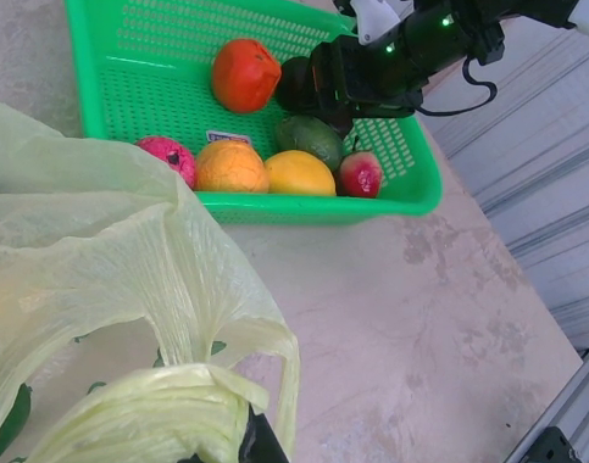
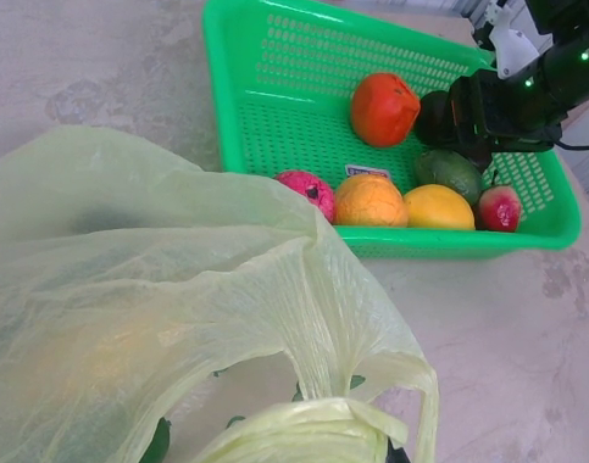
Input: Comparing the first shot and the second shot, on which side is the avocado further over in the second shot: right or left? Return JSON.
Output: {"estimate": "right"}
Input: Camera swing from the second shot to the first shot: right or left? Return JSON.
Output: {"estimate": "right"}
